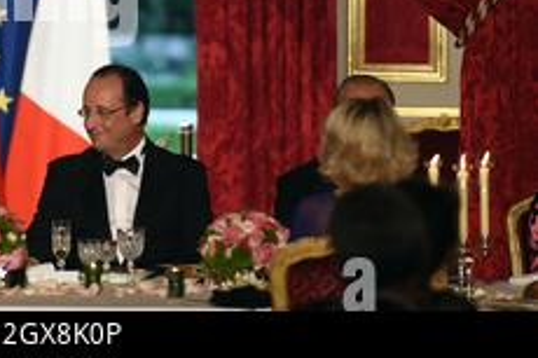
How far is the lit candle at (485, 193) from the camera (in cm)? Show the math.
Edges: (485, 151), (483, 248)
Physical size ≈ 30.7 cm
Apparent size = sqrt((485 - 483)^2 + (248 - 151)^2) = 97 px
Focal length ≈ 4170 px
Depth = focal length * physical size / apparent size = 4170 * 30.7 / 97 = 1319.8 cm
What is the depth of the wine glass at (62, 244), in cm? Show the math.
Edges: (61, 219), (61, 269)
Physical size ≈ 15.8 cm
Apparent size = 269 - 219 = 50 px
Depth = focal length * physical size / apparent size = 4170 * 15.8 / 50 = 1317.7 cm
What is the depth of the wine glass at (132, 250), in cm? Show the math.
Edges: (141, 230), (128, 276)
Physical size ≈ 15.1 cm
Apparent size = sqrt((141 - 128)^2 + (276 - 230)^2) = 48 px
Depth = focal length * physical size / apparent size = 4170 * 15.1 / 48 = 1311.8 cm
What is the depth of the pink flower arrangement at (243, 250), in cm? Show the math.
Edges: (202, 243), (285, 242)
Physical size ≈ 26.1 cm
Apparent size = sqrt((285 - 202)^2 + (243 - 242)^2) = 83 px
Depth = focal length * physical size / apparent size = 4170 * 26.1 / 83 = 1311.3 cm
